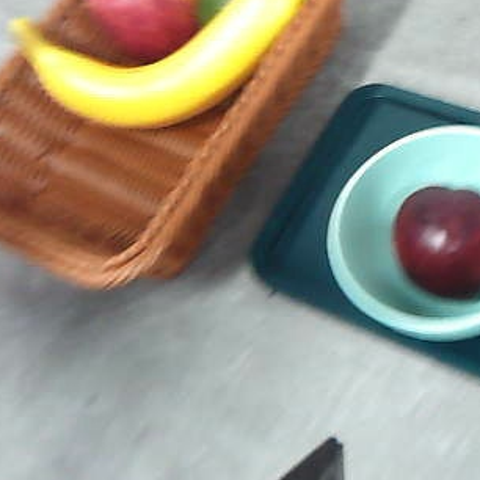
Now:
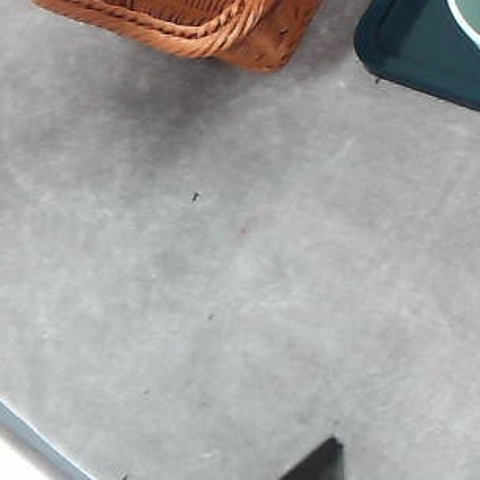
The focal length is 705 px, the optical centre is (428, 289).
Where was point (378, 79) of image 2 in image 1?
[271, 295]
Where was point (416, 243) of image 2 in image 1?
hidden
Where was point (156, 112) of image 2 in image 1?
[52, 310]
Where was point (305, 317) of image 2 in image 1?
out of view
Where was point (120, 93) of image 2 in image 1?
[12, 289]
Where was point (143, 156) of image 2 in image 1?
[38, 355]
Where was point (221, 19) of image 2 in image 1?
[127, 255]
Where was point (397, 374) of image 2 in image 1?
out of view
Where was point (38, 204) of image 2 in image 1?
out of view
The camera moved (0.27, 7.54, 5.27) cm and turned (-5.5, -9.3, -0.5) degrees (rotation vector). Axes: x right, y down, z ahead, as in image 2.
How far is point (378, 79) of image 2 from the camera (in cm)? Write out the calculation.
In image 1: (271, 295)
Lens distortion: small
Corrected for the turn = (271, 295) rotated by (5.5, 9.3, 0.5) degrees = (388, 227)
Shift in y = 227 − 79 = 148 px
Pixels from centre = 227 − 289 = -62 px
Depth = (focal length × move down − pixels from centre × move ahead) / shift = (705 × 7.54 − (-62) × 5.27) / 148 = (5315.7 − (-326.74)) / 148 = 5642.44 / 148 = 38.1 cm
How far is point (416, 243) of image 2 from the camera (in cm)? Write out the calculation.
In image 1: hidden, so can't triangulate
Depth ≈ 34.2 cm
